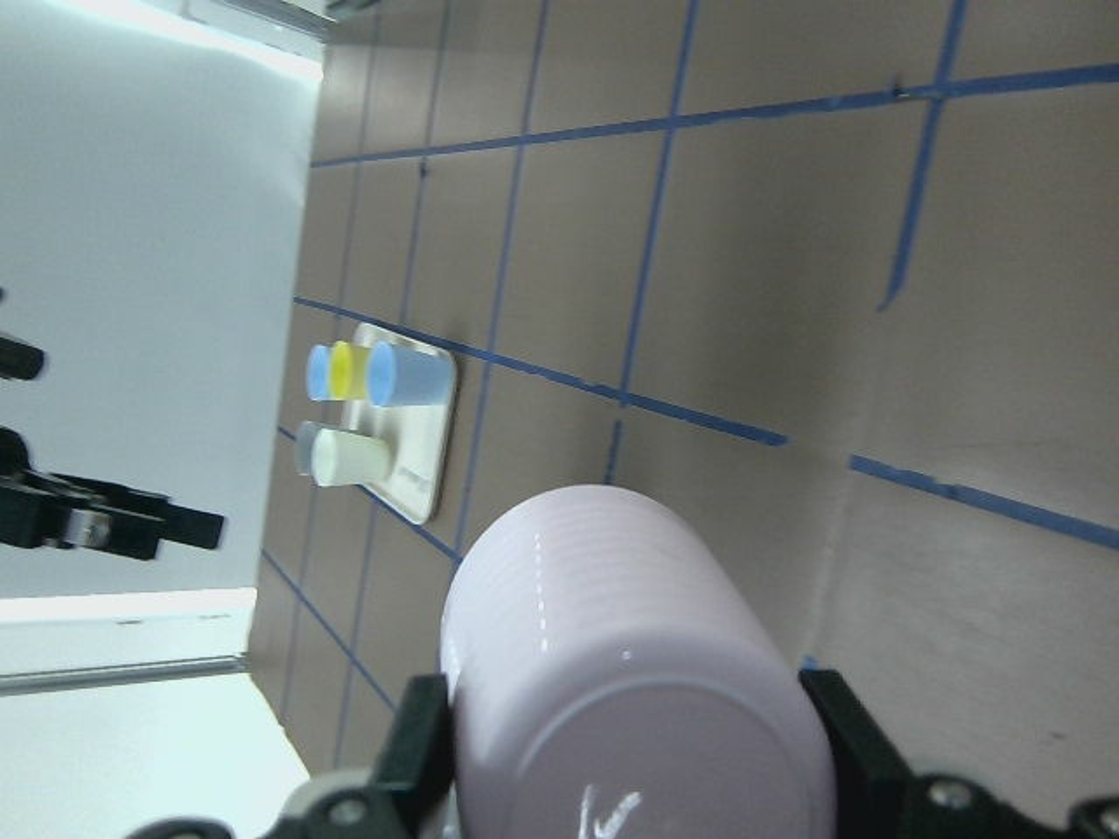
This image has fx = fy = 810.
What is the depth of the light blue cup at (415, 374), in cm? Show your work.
True span: about 9.9 cm
Edges: (368, 374), (451, 374)
Span in the image = 451 - 368 = 83 px
Distance from the camera = focal length * true span / span in the image = 810 * 9.9 / 83 = 96.6 cm
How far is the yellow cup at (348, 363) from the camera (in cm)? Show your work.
True span: about 7.2 cm
Edges: (346, 398), (350, 342)
Span in the image = sqrt((350 - 346)^2 + (398 - 342)^2) = 56 px
Distance from the camera = focal length * true span / span in the image = 810 * 7.2 / 56 = 104.1 cm
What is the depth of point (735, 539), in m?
0.61
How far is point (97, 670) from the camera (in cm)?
146.3
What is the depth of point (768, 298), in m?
0.60
